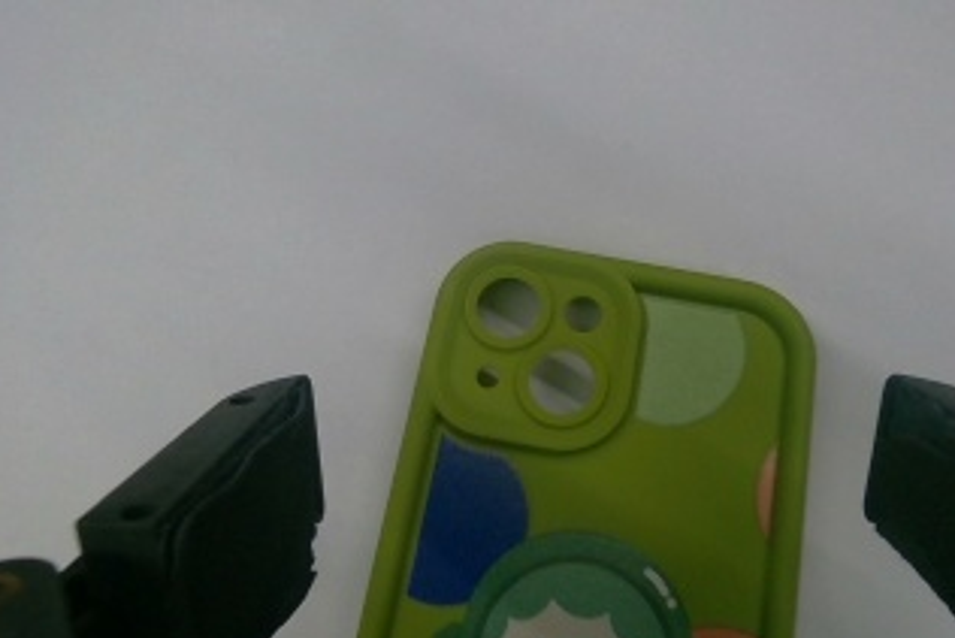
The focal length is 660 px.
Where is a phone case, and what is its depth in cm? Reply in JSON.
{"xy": [581, 597], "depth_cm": 11.8}
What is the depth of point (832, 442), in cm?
13.8
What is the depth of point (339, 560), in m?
0.131
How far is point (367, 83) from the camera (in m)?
0.161
